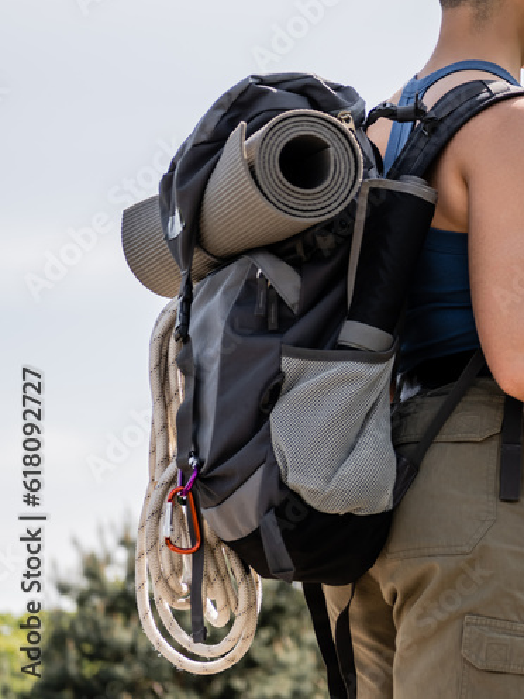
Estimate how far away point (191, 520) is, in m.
4.132
